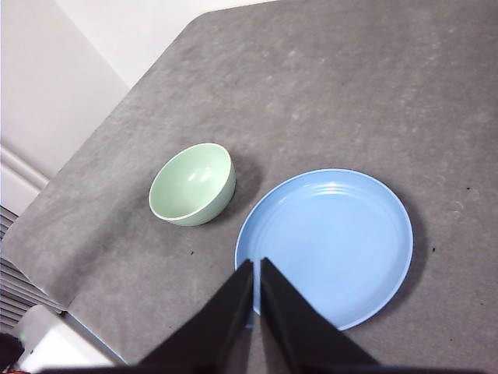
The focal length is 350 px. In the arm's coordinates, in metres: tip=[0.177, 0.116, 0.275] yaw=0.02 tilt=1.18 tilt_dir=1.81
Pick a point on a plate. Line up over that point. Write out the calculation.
Plate: at (327, 245)
Going straight down, the gripper lands: below the picture
Offset right in the picture ~ -0.030 m
Offset up in the picture ~ 0.162 m
Picture right, in the arm's axes = (cos(yaw), sin(yaw)) = (cos(0.02), sin(0.02)) = (1.000, 0.020)
Picture up, in the arm's axes = (-sin(yaw), cos(yaw)) = (-0.020, 1.000)
Move = offset right * picture right + offset up * picture up = -0.030 * (1.000, 0.020) + 0.162 * (-0.020, 1.000) = (-0.033, 0.161) m
New position = tip + move = (0.177, 0.116) + (-0.033, 0.161) = (0.144, 0.277) m
Distance to move = sqrt((-0.033)**2 + 0.161**2) = 0.164 m
Lined up before moving (within 0.02 m)? 0.164 >= 0.02, so no
